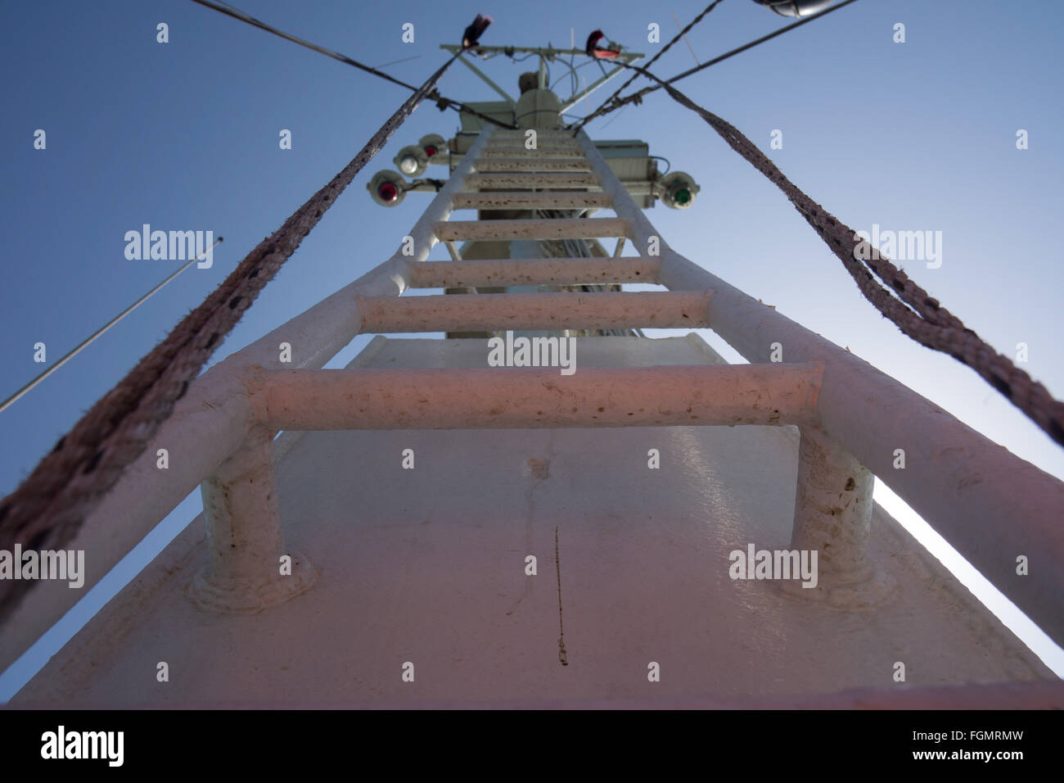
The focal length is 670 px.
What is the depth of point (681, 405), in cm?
42.7
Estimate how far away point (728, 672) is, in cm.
40.7
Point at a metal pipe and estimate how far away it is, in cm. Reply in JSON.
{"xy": [542, 396], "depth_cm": 42.7}
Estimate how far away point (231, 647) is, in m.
0.42
